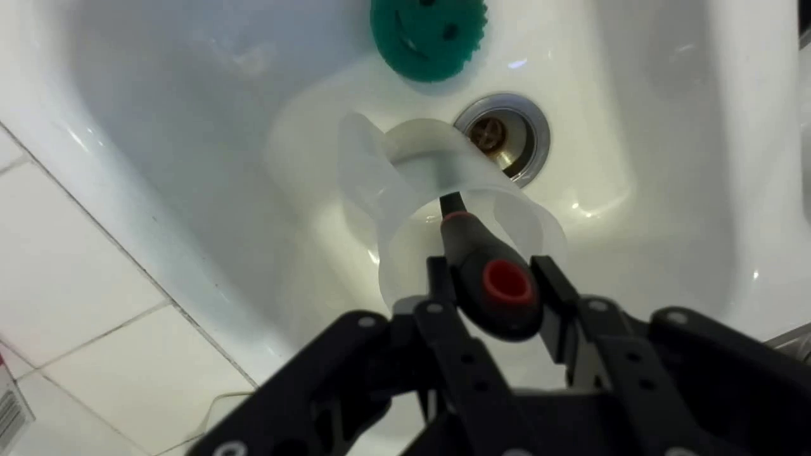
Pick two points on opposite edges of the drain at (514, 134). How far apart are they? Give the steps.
Physical size ≈ 9.8 cm
Opposite edges: (478, 100), (544, 162)
Size in pixels = √((544 − 478)² + (162 − 100)²) = 91 px
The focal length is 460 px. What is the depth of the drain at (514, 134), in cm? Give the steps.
Distance = focal length × physical size ÷ size in pixels = 460 × 9.8 ÷ 91 = 49.5 cm
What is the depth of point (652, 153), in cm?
43.7
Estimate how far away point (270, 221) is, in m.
0.42
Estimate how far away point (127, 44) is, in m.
0.29
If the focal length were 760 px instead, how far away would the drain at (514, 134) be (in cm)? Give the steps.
Distance = focal length × physical size ÷ size in pixels = 760 × 9.8 ÷ 91 = 81.8 cm
